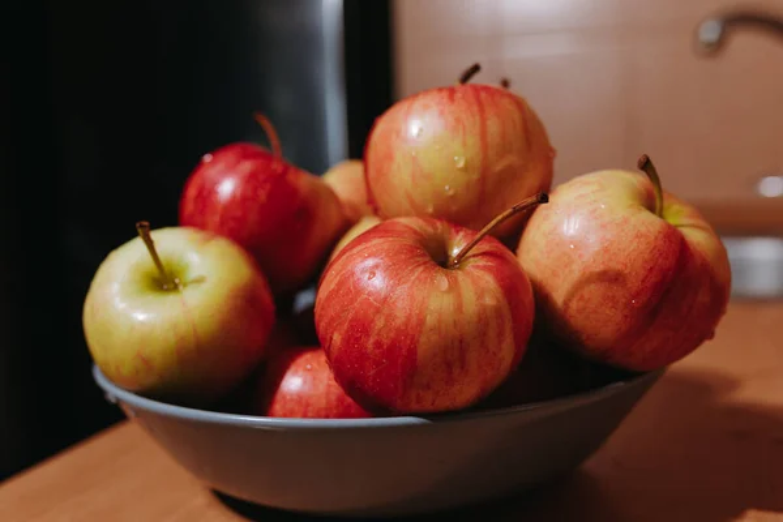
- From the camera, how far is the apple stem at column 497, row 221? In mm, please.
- Depth: 412 millimetres.
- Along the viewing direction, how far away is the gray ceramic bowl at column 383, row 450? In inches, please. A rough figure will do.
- That's 15 inches.
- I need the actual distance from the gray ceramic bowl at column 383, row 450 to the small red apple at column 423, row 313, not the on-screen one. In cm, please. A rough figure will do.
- It's about 5 centimetres.
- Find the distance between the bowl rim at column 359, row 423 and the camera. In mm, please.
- Around 383 millimetres.
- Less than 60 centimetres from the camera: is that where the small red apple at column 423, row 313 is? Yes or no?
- Yes
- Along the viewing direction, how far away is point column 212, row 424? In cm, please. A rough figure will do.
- That's 40 centimetres.
